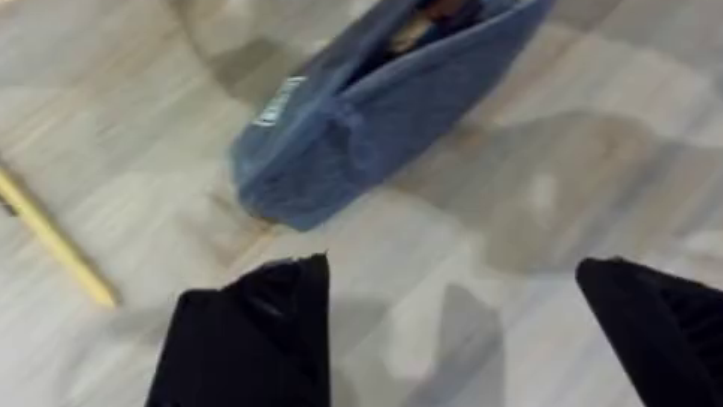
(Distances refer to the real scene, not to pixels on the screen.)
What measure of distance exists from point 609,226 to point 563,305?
0.070 metres

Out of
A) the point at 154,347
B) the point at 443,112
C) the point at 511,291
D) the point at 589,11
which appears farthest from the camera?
the point at 589,11

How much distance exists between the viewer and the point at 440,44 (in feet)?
0.991

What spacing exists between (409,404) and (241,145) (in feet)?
0.634

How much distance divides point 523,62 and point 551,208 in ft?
0.374

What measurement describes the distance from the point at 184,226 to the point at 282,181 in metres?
0.084

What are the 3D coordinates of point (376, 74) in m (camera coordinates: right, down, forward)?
(0.008, -0.068, 0.290)

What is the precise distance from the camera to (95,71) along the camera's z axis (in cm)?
35.6

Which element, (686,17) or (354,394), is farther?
(686,17)

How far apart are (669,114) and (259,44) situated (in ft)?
1.034

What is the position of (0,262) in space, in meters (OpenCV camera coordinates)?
(-0.218, 0.036, 0.316)

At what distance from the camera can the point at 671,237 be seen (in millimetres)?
409

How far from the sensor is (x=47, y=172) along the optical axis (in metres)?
0.334

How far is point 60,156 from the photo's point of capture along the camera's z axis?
0.338 metres

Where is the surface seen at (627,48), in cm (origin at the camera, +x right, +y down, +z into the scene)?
(20.8, -12.0, 44.5)

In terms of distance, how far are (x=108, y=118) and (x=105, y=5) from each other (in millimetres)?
83

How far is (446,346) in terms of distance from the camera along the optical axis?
1.168 ft

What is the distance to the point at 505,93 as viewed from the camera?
41.3 centimetres

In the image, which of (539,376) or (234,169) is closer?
(234,169)

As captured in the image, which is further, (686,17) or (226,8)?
(686,17)

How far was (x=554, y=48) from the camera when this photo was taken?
0.431 metres

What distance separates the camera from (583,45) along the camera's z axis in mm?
437

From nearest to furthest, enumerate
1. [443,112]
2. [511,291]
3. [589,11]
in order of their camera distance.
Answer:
[443,112] → [511,291] → [589,11]
